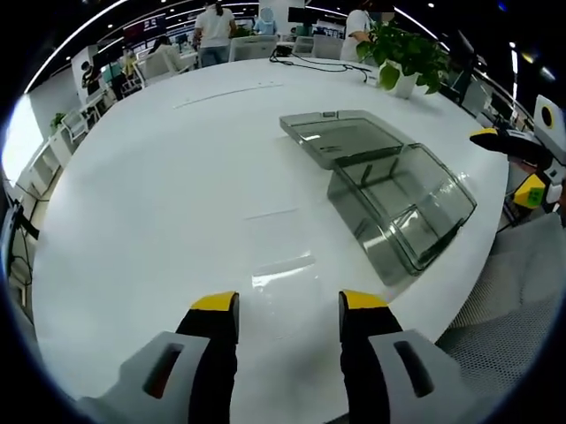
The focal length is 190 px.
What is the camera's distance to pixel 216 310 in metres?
0.081

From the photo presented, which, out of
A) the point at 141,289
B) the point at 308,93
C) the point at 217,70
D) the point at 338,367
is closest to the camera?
the point at 338,367

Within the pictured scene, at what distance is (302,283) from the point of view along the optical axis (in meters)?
0.139

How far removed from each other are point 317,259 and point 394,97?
0.638 metres

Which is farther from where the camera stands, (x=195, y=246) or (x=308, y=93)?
(x=308, y=93)

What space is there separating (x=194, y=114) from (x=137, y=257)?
301 mm

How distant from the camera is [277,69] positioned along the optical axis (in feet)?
1.819

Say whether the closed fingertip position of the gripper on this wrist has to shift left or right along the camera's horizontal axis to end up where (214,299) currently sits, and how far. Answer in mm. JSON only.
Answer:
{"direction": "left", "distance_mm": 44}

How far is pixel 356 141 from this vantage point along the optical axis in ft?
0.689

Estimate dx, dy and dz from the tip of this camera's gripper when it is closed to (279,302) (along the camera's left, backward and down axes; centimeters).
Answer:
(1.0, -1.4, 1.1)

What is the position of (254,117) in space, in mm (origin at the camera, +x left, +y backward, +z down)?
(57, -291, -163)

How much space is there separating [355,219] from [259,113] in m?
0.260

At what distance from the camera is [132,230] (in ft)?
0.506

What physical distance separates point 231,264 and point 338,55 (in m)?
2.467

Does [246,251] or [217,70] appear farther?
[217,70]

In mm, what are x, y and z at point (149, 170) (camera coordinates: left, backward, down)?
(200, -211, -59)

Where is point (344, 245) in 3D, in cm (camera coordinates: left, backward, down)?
(-5.1, -15.9, 3.0)

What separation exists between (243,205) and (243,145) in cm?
10.4

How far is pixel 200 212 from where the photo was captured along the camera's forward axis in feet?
0.569

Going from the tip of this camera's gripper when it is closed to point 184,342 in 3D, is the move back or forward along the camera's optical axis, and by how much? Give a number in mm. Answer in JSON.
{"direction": "back", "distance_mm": 62}

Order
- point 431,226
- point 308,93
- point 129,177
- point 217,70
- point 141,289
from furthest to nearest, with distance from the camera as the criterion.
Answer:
point 217,70 > point 308,93 > point 129,177 > point 431,226 > point 141,289

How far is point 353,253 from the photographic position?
0.508ft

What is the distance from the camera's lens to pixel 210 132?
0.262 metres

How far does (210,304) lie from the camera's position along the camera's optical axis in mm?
85

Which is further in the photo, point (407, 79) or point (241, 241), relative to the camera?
point (407, 79)

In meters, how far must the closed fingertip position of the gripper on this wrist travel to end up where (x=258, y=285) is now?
0.033

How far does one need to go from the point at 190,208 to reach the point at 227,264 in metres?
0.077
